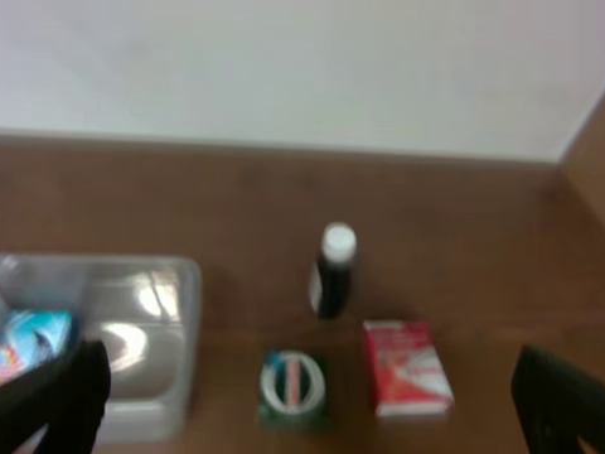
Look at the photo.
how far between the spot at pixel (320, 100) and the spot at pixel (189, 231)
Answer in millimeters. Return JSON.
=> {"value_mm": 266}
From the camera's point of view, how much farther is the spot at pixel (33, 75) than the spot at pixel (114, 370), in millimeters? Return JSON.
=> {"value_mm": 148}
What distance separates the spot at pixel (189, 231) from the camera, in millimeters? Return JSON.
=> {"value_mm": 517}
